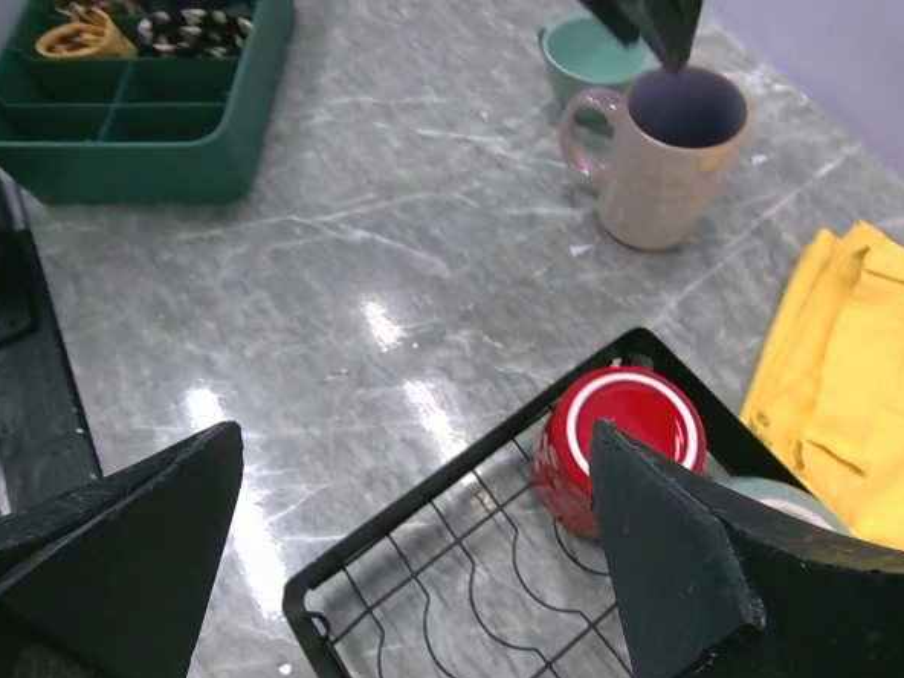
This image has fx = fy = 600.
Query: Across the image, toward the yellow cloth @ (826, 403), which way does the red mug need to go? Left or right?
Result: right
Query: Can you tell me whether moving the gripper 10 inches forward would leave its fingertips short of the red mug?
Result: no
